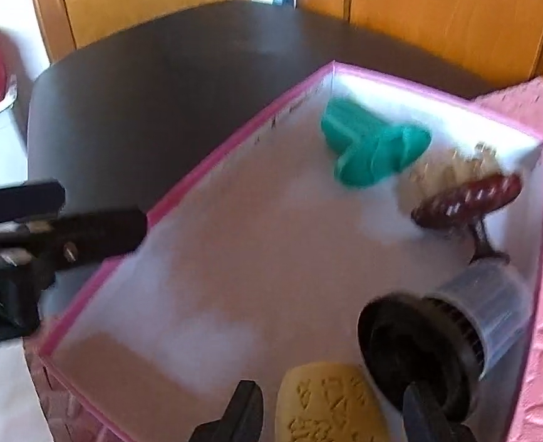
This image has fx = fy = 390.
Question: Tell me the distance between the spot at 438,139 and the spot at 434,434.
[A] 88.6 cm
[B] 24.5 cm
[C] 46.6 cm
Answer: B

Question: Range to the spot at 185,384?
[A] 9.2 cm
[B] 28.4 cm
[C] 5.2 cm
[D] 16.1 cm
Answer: D

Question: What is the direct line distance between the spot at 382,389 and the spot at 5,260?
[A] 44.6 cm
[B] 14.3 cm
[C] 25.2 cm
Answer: B

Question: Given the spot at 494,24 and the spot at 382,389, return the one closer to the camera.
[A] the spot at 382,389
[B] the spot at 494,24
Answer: A

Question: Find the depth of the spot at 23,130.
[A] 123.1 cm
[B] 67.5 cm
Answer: A

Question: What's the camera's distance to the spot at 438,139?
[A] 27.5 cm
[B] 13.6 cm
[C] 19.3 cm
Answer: A

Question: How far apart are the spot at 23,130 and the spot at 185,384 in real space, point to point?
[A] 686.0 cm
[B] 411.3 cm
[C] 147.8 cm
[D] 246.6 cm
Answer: C

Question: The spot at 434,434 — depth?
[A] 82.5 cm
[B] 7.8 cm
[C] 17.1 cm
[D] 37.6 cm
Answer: B

